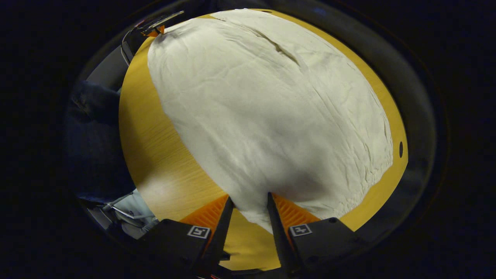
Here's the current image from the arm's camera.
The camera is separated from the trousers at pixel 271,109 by 142 millimetres.
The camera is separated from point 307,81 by 143 millimetres.
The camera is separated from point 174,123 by 143 millimetres.
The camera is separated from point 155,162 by 145 millimetres.
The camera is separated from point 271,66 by 144 millimetres.
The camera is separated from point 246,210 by 142 millimetres.
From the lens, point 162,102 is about 143 millimetres away.
